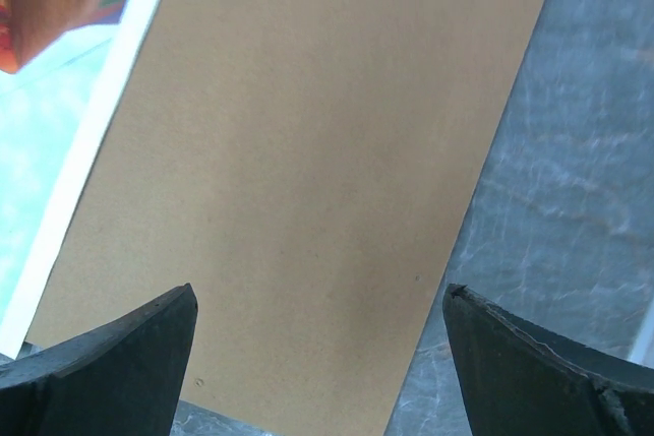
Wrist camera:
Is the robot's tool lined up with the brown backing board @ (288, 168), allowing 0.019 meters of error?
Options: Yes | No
No
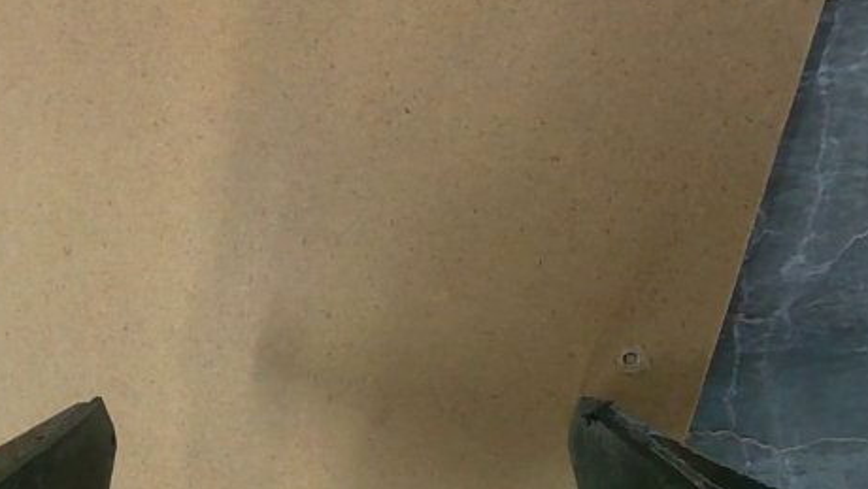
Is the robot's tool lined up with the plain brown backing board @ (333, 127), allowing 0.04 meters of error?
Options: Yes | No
Yes
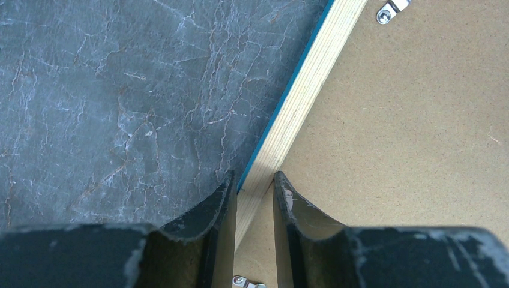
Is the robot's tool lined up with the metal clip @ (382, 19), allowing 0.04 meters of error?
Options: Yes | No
No
